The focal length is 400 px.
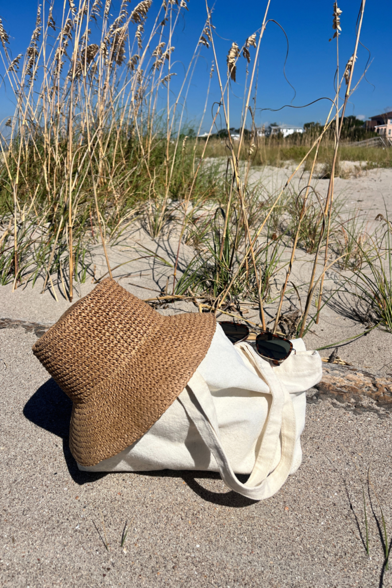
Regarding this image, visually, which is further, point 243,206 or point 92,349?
point 243,206

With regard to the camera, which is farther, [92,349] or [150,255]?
[150,255]

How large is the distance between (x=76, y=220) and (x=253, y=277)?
1270 mm

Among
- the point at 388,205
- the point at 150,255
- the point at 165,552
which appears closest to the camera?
the point at 165,552

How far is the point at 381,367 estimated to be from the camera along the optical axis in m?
1.76

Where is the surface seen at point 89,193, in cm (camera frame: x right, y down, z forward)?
(-80, -75, 298)

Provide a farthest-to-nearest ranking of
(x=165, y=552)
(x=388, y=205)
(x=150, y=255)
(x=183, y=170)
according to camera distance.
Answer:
(x=388, y=205) > (x=183, y=170) > (x=150, y=255) > (x=165, y=552)

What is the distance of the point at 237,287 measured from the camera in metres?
2.27

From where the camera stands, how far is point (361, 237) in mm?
3061

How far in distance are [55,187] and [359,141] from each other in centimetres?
926

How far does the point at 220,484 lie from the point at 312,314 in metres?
1.29

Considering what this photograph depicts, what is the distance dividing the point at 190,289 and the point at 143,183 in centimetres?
153

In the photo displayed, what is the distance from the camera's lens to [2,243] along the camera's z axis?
2340 millimetres

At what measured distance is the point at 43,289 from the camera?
220 centimetres

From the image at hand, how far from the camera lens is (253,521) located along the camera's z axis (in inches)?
43.3

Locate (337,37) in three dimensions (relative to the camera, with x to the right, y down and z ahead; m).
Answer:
(0.55, -1.00, 1.55)

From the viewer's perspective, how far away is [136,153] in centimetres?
359

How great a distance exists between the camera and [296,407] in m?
1.25

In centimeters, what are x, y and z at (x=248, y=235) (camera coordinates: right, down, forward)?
(24, -27, 185)

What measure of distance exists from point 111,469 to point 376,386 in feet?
3.50

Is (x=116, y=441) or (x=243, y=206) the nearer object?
(x=116, y=441)

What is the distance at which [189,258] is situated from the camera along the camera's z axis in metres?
2.93

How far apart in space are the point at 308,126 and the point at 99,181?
9220 mm
